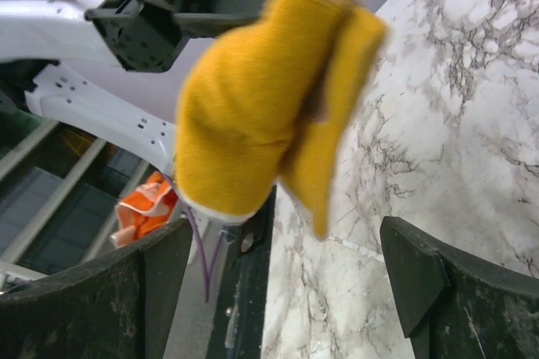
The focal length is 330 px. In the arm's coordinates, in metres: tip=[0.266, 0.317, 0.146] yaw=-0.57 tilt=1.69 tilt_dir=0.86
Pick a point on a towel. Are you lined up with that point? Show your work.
Towel: at (256, 137)
Spot straight below the gripper: (446, 317)
Gap right in the picture ≈ 0.016 m, ignoring height (the point only appears left of the landing spot because of the viewpoint)
Gap up in the picture ≈ 0.018 m
Picture right, in the arm's axes = (cos(yaw), sin(yaw)) = (cos(-0.57), sin(-0.57)) = (0.842, -0.540)
Picture up, in the arm's axes = (-sin(yaw), cos(yaw)) = (0.540, 0.842)
Move = gap right × picture right + gap up × picture up = 0.016 × (0.842, -0.540) + 0.018 × (0.540, 0.842) = (0.023, 0.007) m
Target = tip + move = (0.266, 0.317) + (0.023, 0.007) = (0.289, 0.324) m
Distance to move = √(0.023² + 0.007²) = 0.024 m
Lined up (within 0.02 m)? 0.024 ≥ 0.02, so no
